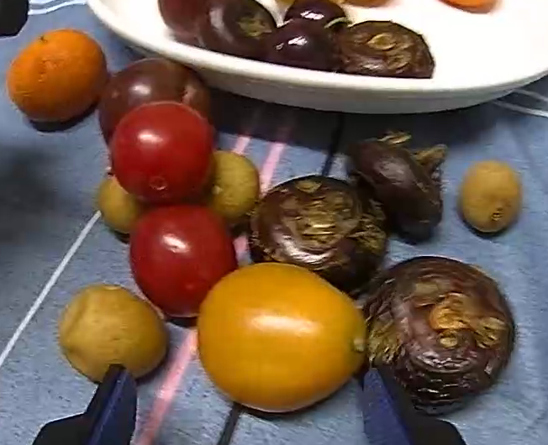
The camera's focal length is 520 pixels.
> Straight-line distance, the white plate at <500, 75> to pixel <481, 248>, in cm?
Just about 6.4 cm.
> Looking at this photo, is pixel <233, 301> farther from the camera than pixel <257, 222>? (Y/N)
N
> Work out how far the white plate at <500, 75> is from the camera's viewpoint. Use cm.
It's about 17.1 cm away.
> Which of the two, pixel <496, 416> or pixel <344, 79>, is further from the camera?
It's pixel <344, 79>.
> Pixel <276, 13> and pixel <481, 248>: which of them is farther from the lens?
Farther: pixel <276, 13>
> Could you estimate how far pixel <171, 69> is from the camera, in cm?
The camera is 17.1 cm from pixel <171, 69>.
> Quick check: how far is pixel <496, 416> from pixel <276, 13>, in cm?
Around 21.0 cm, point to point.
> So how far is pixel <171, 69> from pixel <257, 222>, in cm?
Best guess: 6.4 cm.
